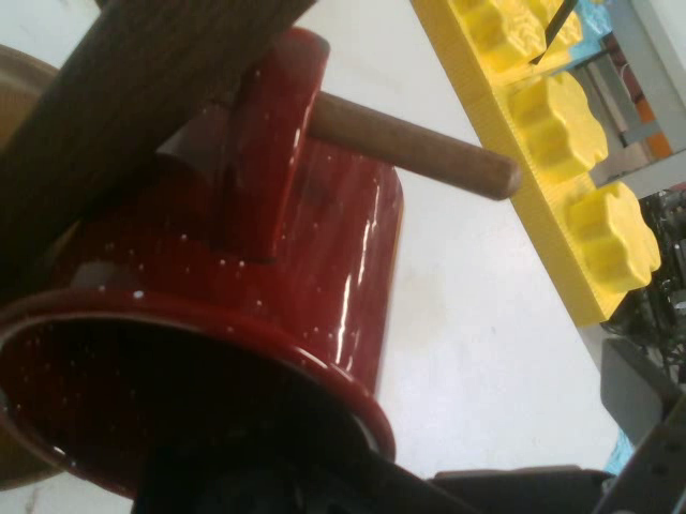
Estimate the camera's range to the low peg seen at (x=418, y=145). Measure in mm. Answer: about 129 millimetres
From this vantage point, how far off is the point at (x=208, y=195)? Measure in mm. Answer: about 142 millimetres
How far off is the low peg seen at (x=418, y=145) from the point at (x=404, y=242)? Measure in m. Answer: about 0.257 metres
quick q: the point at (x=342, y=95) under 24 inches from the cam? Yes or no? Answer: yes
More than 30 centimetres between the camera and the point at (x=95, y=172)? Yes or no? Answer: no
